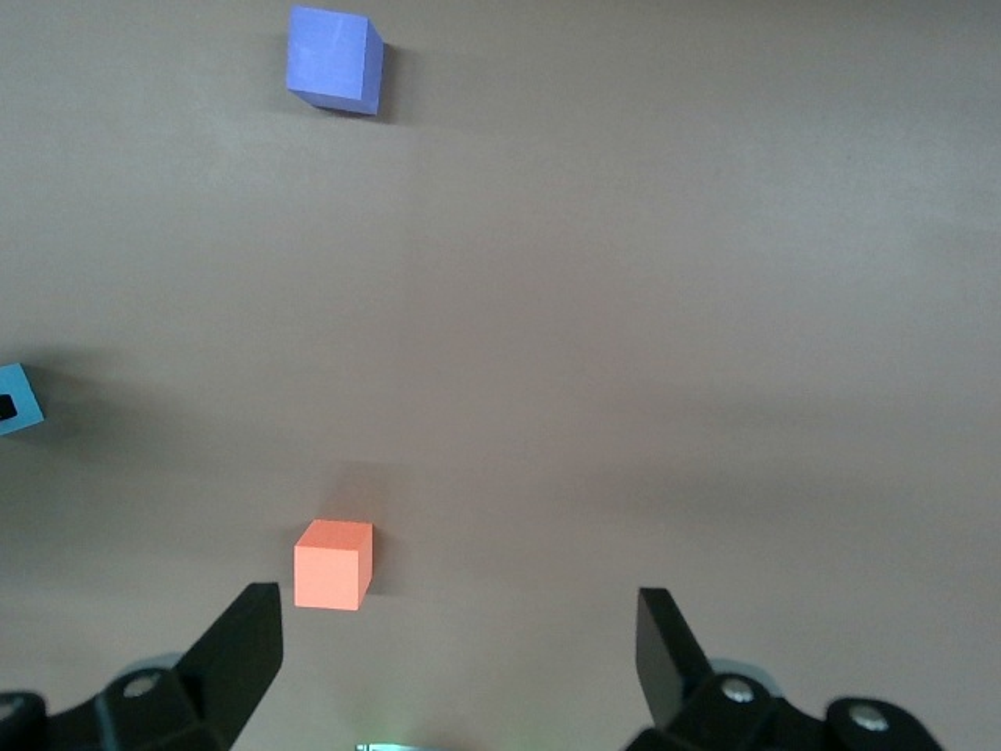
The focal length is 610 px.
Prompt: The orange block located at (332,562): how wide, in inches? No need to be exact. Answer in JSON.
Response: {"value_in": 3}

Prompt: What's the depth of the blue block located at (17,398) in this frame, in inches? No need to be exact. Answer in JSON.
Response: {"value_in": 23}

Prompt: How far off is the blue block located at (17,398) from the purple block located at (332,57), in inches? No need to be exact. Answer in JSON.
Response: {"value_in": 17}

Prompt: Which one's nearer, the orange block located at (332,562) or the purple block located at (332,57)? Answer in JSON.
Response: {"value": "purple block"}

